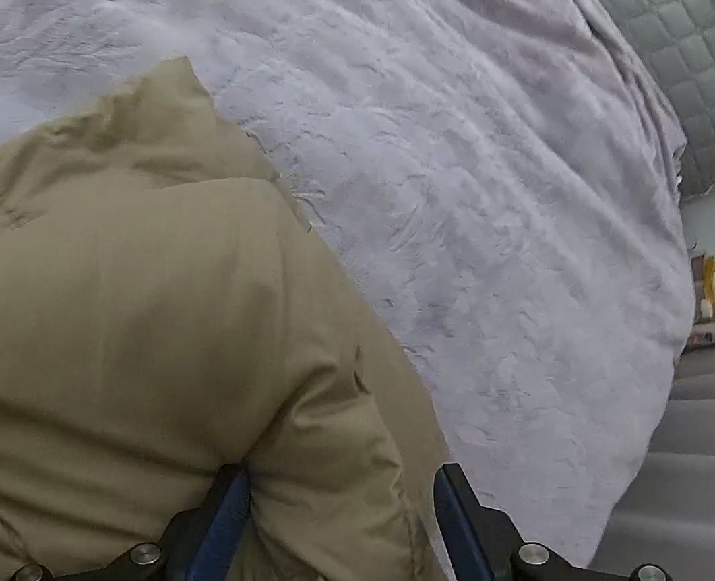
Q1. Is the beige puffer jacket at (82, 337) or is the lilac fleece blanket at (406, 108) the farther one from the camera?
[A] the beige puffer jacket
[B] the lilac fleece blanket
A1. B

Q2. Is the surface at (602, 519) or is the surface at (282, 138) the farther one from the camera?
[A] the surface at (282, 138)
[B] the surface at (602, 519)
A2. B

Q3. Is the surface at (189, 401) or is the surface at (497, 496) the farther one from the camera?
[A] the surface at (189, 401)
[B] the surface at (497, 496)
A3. B

